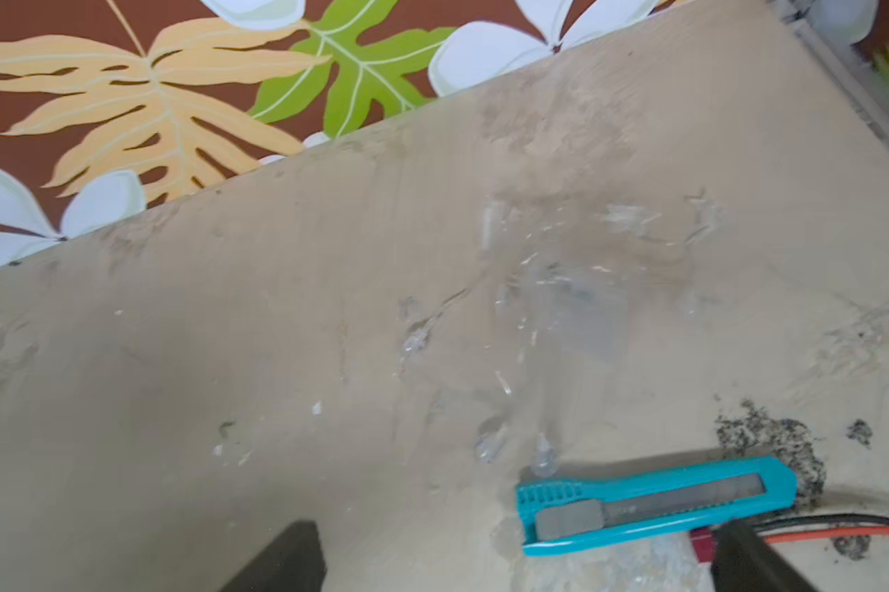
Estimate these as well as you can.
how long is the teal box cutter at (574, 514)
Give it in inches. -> 5.5 in
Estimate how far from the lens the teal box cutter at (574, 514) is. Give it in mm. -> 242 mm
